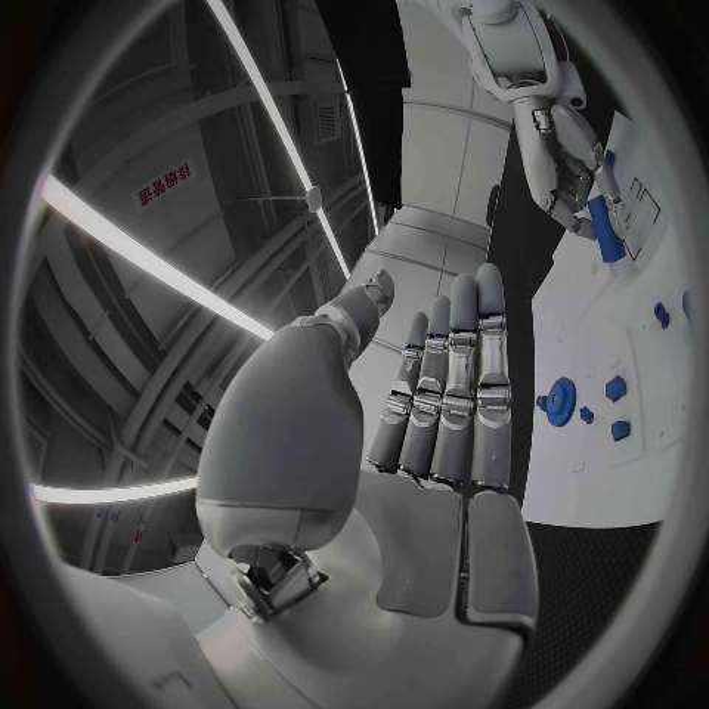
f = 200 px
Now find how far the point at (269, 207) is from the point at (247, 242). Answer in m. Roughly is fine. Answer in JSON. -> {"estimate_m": 0.5}
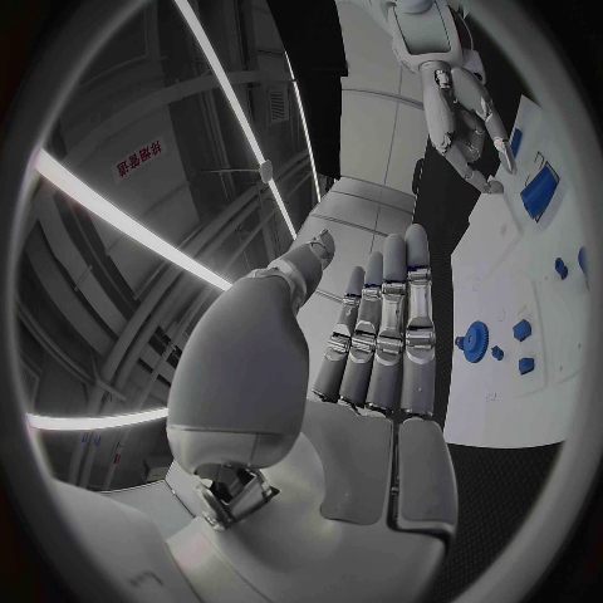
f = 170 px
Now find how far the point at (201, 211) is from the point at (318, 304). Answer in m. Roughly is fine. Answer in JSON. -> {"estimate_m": 2.0}
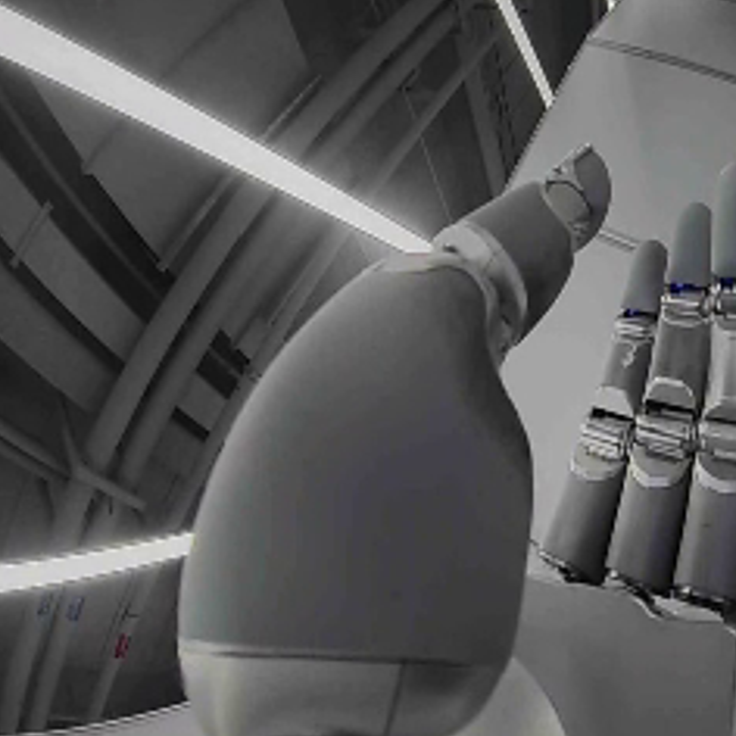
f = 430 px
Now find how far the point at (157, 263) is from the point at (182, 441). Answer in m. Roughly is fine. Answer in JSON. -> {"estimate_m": 0.7}
